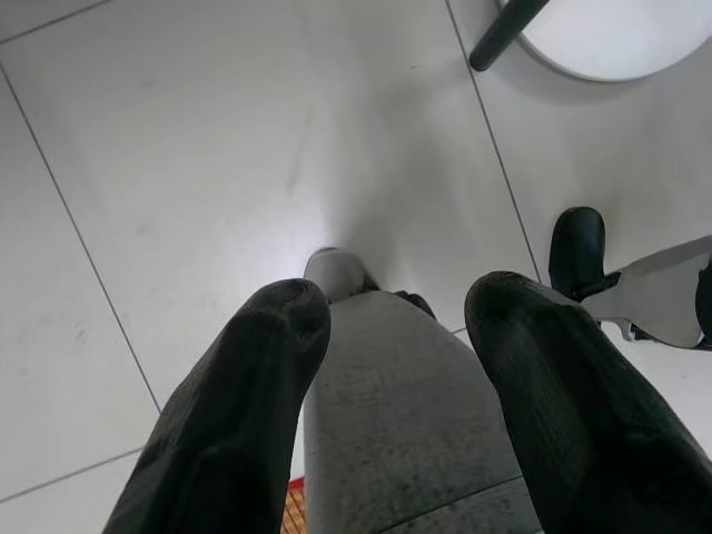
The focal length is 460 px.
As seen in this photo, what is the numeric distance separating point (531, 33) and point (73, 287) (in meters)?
0.690

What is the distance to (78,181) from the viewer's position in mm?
609

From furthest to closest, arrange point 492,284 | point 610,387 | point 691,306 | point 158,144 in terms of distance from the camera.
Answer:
point 158,144 > point 691,306 > point 492,284 > point 610,387

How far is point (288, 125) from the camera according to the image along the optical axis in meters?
0.612

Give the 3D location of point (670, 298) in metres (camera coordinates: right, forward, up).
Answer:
(0.275, 0.400, -0.028)

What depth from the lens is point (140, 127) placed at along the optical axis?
60.2 cm

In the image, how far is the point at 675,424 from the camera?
5.9 centimetres

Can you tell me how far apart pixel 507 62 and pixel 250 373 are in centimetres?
66.5

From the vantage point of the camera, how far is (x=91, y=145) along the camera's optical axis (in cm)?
60.4

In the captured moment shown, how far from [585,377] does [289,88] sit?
0.614 m

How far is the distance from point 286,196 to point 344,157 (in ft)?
0.313

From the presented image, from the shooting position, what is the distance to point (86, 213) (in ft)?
2.011

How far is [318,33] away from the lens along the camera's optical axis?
0.603 meters

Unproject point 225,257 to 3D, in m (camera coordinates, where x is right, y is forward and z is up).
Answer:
(-0.186, 0.626, 0.013)

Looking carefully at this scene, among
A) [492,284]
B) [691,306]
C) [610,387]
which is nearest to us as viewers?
[610,387]

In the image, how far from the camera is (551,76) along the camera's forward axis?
62.1cm

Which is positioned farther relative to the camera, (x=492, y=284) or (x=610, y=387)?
(x=492, y=284)

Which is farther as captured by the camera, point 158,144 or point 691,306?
point 158,144

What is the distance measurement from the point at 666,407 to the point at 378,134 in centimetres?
59.4

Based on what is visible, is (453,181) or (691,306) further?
(453,181)

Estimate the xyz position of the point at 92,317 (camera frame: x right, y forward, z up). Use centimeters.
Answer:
(-37.1, 62.5, -7.0)

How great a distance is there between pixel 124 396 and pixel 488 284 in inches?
26.34

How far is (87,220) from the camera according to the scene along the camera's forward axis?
61.4 centimetres
